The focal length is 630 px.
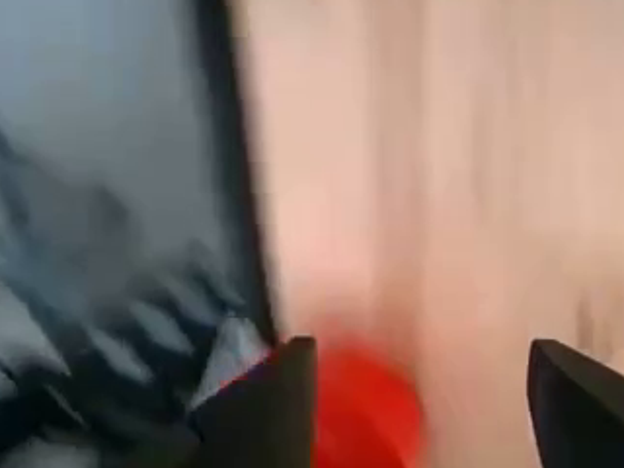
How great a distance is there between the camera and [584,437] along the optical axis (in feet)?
0.261

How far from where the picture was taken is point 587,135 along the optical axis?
0.224 m

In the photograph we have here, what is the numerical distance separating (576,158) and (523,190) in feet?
0.081

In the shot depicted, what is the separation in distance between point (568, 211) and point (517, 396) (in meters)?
0.102

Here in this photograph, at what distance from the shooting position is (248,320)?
1.203ft

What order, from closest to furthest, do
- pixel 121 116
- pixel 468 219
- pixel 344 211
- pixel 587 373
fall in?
pixel 587 373, pixel 468 219, pixel 344 211, pixel 121 116

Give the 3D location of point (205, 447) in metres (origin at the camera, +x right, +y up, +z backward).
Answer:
(-0.011, -0.023, -0.067)

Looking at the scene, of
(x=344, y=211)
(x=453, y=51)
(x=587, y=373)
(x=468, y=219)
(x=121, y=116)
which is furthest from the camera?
(x=121, y=116)

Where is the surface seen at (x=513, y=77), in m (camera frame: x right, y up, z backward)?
(0.075, 0.058, -0.230)

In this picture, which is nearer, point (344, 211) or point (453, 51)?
point (453, 51)

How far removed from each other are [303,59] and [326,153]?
0.137ft

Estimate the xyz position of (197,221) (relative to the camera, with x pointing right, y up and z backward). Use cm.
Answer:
(-6.1, 0.6, -35.1)

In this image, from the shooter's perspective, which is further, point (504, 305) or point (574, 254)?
point (504, 305)

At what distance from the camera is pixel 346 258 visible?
0.311m

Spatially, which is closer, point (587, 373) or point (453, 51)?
point (587, 373)

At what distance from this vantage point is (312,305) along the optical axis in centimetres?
33.8

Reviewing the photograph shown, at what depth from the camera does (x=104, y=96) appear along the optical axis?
1.133 ft

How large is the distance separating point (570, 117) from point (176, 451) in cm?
20.3

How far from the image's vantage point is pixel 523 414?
0.969 ft

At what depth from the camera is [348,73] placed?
26.6 centimetres

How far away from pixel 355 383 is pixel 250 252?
0.089 m

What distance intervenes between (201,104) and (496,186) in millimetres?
145

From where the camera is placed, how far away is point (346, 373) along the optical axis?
13.16 inches
